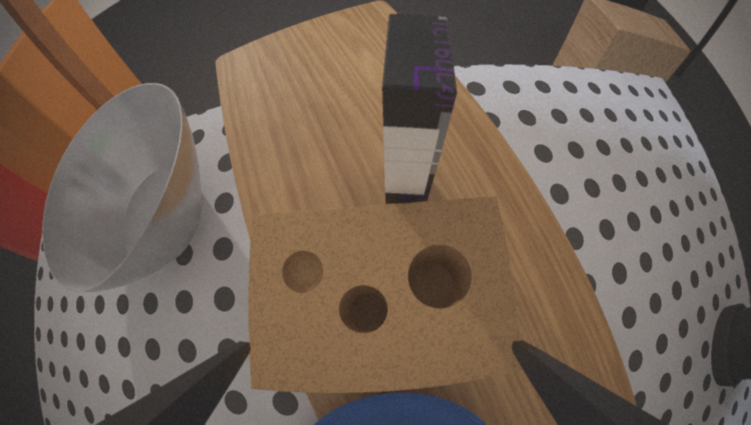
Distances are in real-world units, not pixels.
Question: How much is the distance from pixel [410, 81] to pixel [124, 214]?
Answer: 27.2 cm

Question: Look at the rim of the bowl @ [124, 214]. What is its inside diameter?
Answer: 15.3 cm

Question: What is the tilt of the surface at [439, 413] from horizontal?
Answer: 21 deg

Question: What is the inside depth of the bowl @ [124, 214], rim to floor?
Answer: 7.4 cm

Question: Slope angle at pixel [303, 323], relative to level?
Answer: 0 deg

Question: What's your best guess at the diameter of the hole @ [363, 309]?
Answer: 2.3 cm

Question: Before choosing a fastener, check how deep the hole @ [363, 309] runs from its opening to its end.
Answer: 4.0 cm

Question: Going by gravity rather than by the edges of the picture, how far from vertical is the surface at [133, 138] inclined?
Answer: 24 deg

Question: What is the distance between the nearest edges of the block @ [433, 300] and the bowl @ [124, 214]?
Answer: 4.6 cm

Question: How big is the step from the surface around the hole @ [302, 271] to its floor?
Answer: 0.8 cm

